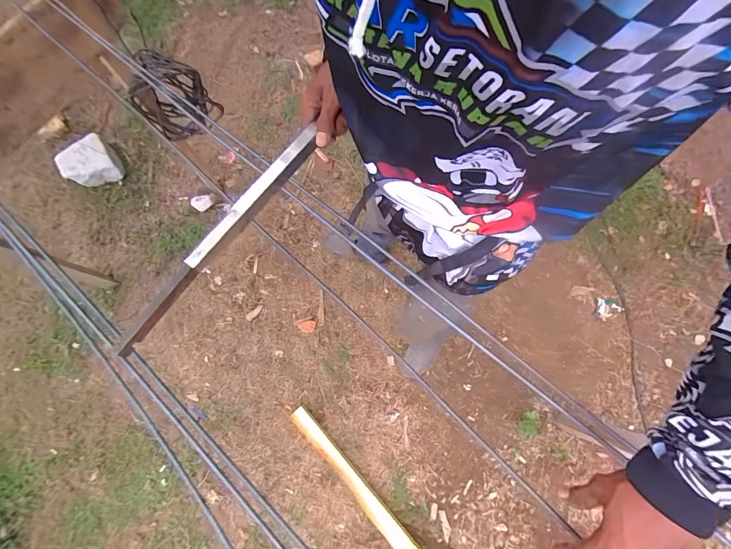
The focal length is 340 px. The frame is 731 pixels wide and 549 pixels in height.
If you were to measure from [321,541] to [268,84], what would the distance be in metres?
1.81

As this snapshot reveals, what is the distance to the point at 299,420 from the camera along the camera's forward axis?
1.16 m

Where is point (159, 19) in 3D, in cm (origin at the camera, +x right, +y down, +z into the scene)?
(-99.4, -123.2, 164.6)

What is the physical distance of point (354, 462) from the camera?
114.1 cm

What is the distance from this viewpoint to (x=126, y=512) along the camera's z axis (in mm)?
1126

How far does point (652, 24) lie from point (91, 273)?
5.472ft

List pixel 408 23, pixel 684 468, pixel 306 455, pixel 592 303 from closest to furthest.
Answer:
pixel 408 23, pixel 684 468, pixel 306 455, pixel 592 303

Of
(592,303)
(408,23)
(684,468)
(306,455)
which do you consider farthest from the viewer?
(592,303)

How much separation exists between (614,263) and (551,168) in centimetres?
131.4

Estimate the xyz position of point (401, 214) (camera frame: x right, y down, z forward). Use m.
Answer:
(0.054, -0.090, 0.514)

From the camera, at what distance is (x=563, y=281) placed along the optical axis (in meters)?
1.28

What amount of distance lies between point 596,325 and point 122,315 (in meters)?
1.75

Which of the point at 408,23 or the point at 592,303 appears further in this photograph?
the point at 592,303

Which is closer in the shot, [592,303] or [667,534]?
[667,534]

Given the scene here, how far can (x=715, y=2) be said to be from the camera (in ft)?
0.43

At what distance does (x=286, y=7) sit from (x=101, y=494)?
7.169 feet

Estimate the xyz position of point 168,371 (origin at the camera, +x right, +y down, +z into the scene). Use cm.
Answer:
(-71.6, 35.2, 124.1)

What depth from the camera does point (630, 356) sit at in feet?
4.01

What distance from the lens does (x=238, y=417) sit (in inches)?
47.67

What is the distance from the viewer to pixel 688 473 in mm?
275

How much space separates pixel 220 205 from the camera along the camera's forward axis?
1.45 m

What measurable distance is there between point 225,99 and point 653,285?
1933mm

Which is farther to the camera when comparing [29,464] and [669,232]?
[669,232]
